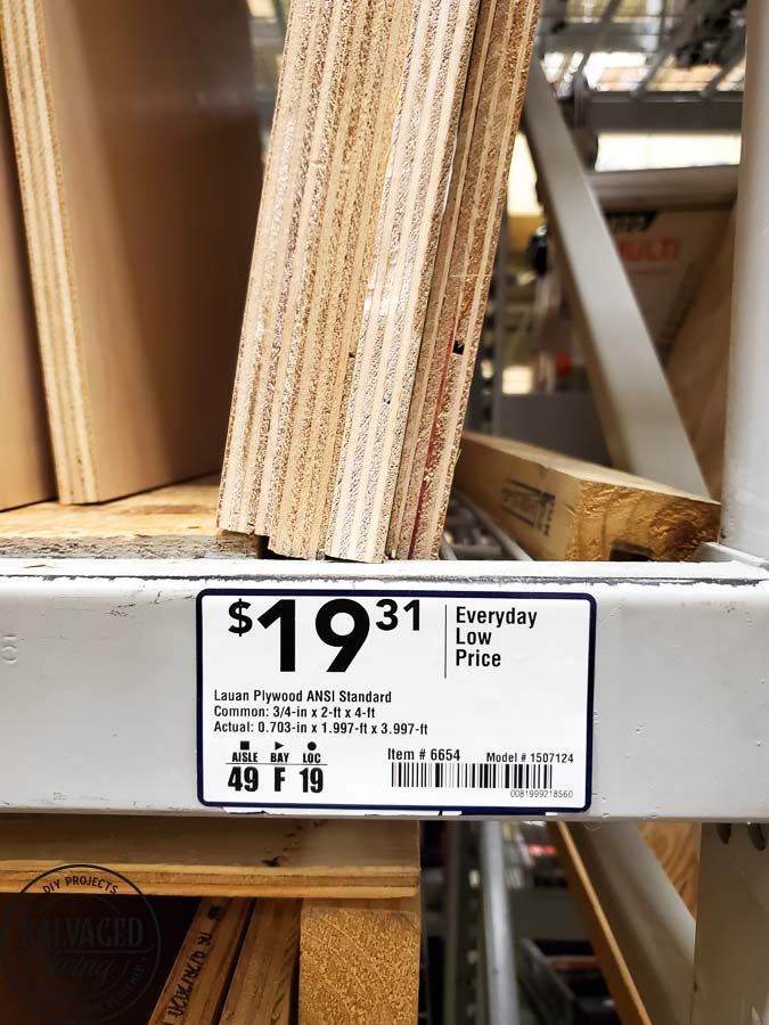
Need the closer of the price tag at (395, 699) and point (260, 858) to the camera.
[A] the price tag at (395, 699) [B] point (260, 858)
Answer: [A]
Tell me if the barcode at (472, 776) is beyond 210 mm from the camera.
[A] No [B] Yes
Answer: [B]
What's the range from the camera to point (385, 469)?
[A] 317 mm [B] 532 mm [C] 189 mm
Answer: [A]
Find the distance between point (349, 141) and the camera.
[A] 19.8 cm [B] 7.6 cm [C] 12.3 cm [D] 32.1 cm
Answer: [D]
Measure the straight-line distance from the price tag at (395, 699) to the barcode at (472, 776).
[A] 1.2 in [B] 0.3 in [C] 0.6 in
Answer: [A]
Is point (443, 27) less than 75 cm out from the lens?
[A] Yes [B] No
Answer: [A]
